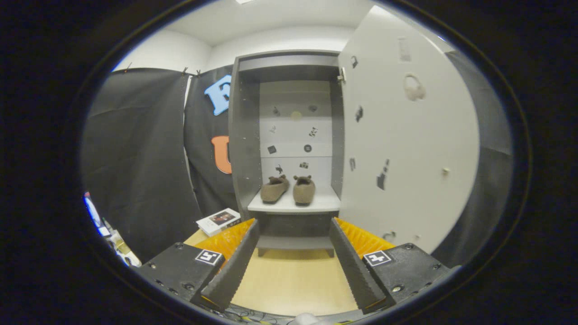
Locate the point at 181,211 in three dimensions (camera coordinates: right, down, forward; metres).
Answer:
(-0.899, 0.391, 0.885)

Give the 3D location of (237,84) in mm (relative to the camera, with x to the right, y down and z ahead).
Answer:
(-199, -336, 411)

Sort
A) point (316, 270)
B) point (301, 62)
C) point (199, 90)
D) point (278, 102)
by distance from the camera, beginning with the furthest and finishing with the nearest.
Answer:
point (199, 90)
point (278, 102)
point (316, 270)
point (301, 62)

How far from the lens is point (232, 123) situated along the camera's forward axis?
1.377 feet

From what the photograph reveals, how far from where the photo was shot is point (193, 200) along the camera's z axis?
996 millimetres

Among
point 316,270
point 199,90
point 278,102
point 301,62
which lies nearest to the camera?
point 301,62

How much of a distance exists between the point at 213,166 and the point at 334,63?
3.401ft

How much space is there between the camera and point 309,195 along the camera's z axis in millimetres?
503

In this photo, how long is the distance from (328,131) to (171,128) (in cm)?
112.6

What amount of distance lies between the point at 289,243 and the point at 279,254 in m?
0.163

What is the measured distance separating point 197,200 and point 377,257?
1.343m

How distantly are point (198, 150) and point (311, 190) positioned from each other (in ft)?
3.079

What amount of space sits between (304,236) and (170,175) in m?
1.041

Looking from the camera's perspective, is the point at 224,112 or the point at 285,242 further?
the point at 224,112

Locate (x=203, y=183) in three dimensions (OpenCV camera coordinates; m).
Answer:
(-0.714, 0.137, 1.012)

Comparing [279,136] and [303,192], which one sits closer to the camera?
[303,192]

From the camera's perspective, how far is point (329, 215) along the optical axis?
73.3cm

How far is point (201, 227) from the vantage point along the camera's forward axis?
2.076 feet

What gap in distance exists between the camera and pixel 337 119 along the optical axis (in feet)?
1.840

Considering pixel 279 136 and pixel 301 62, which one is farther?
pixel 279 136

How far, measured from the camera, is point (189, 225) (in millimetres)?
924

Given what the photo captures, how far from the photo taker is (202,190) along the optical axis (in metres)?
1.023

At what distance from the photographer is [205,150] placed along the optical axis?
0.965 meters
